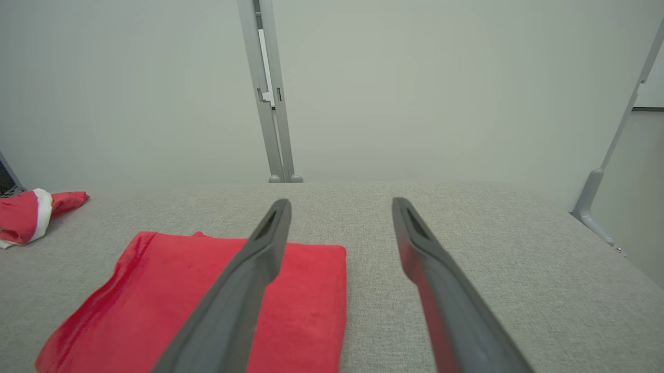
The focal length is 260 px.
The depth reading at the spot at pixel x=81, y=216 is 0.402m.
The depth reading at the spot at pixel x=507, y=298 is 0.239m.
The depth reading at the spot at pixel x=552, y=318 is 0.220m.
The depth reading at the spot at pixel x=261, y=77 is 0.680m.
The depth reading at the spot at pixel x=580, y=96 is 0.655m.
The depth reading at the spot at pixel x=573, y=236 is 0.321m.
